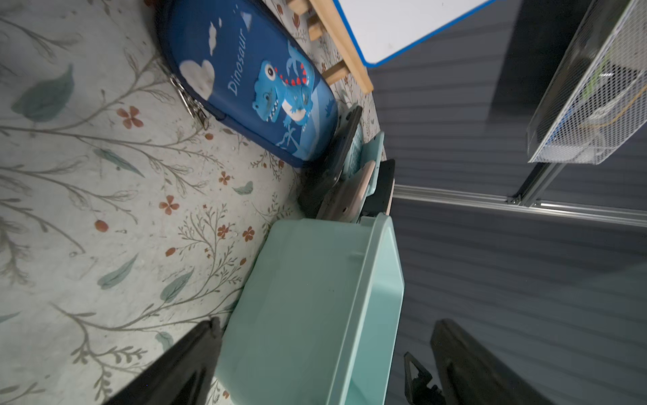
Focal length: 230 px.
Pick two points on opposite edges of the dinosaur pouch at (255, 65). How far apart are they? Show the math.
Real size ≈ 11.9 cm
Opposite edges: (194, 116), (291, 37)
Apparent size = sqrt((291 - 194)^2 + (116 - 37)^2) = 125 px
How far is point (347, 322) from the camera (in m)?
0.181
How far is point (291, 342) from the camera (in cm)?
19.5
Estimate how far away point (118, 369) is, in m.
0.162
